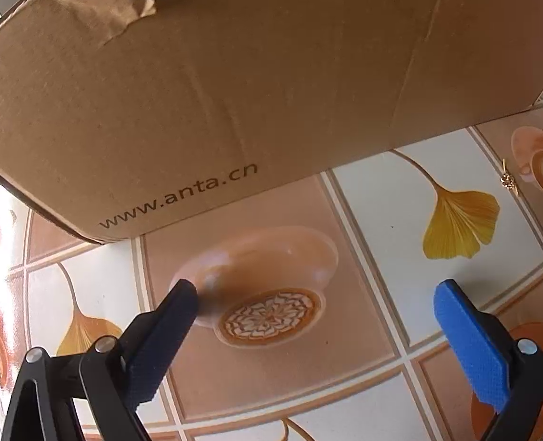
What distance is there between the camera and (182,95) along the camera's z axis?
0.246 feet

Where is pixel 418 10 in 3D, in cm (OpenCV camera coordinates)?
(4.3, -6.4, 6.4)

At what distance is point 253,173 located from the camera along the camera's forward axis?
122 mm

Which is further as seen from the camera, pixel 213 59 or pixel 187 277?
pixel 187 277

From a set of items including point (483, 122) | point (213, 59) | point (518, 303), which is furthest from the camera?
point (483, 122)

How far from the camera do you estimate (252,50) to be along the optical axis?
0.224 feet

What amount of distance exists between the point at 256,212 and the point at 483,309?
11.2 centimetres

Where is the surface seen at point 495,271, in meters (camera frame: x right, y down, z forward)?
(0.102, 0.025, 0.104)

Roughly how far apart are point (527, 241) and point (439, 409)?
9.4cm

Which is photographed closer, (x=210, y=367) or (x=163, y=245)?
(x=210, y=367)

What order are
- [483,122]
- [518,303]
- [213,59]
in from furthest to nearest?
1. [483,122]
2. [518,303]
3. [213,59]

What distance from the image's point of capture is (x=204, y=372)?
0.353ft

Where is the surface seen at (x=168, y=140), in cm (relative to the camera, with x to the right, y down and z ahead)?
(-3.4, -2.6, 8.9)

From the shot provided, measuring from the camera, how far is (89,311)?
124mm

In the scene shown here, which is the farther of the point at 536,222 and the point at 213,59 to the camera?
the point at 536,222

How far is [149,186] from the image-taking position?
107mm

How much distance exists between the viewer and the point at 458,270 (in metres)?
0.109

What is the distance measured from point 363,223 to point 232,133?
0.069m

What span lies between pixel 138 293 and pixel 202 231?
44 millimetres

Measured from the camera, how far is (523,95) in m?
0.121

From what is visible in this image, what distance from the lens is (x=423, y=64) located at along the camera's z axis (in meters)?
0.087

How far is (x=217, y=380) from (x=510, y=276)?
0.455 ft

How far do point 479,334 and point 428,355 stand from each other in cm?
3.5
